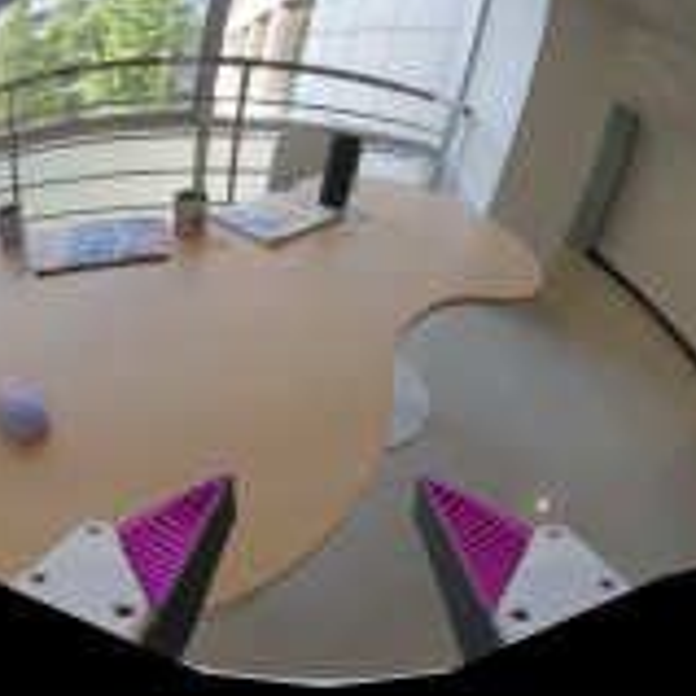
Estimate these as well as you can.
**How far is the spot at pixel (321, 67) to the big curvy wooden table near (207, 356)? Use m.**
1.858

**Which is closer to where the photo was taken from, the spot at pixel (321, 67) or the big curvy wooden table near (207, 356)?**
big curvy wooden table near (207, 356)

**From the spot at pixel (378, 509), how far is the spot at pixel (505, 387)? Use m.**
1.003

